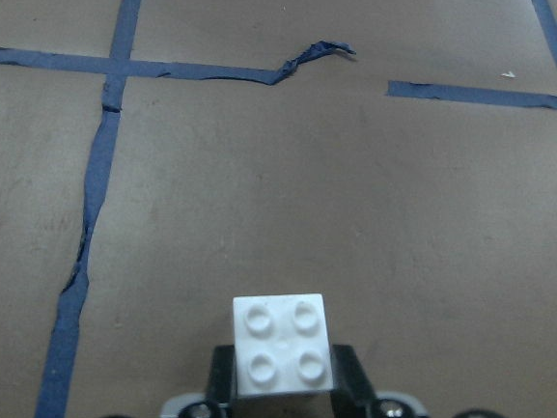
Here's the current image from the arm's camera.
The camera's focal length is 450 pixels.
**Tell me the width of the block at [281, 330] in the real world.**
3.0 centimeters

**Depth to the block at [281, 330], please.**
14.7 centimeters

